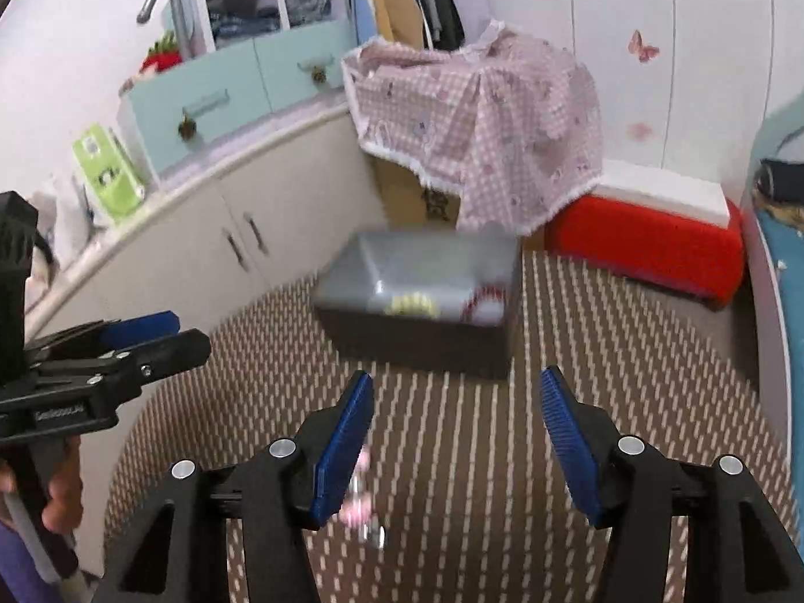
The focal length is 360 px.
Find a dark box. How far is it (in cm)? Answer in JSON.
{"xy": [431, 300], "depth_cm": 32.2}
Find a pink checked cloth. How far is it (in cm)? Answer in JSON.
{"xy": [495, 123], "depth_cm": 75.9}
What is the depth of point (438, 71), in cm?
75.1
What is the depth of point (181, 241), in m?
0.636
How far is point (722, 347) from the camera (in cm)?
99.2
